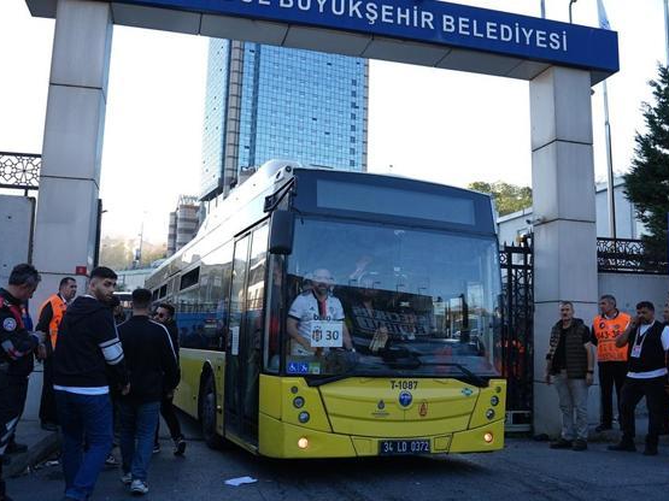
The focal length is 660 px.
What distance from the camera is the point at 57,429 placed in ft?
26.0

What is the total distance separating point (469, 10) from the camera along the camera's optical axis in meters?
11.3

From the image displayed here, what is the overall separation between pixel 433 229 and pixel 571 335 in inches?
151

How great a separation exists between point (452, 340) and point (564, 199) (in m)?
5.26

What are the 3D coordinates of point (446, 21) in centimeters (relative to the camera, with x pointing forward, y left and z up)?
(1111, -186, 382)

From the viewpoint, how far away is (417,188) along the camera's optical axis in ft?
25.0

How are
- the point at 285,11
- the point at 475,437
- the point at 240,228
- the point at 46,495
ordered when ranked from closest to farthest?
the point at 46,495 < the point at 475,437 < the point at 240,228 < the point at 285,11

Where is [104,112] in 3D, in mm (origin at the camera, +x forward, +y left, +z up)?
(9924, 3514, 2107)

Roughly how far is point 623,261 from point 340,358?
326 inches

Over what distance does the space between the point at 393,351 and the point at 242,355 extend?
186cm

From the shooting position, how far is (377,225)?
7.19 metres

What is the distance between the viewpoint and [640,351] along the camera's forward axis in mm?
9430

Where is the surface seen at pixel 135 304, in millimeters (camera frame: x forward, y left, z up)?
(6368, 1943, -525)

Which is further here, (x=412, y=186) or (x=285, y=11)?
(x=285, y=11)

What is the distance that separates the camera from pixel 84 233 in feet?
30.5

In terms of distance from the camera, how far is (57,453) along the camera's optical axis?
7851 mm

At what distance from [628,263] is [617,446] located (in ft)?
14.5

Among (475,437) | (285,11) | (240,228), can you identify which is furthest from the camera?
(285,11)

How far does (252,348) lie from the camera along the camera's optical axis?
727 cm

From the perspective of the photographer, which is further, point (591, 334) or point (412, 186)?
point (591, 334)

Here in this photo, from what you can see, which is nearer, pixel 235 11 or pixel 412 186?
pixel 412 186

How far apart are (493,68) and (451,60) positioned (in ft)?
2.71

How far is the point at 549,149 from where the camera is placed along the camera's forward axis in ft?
38.2
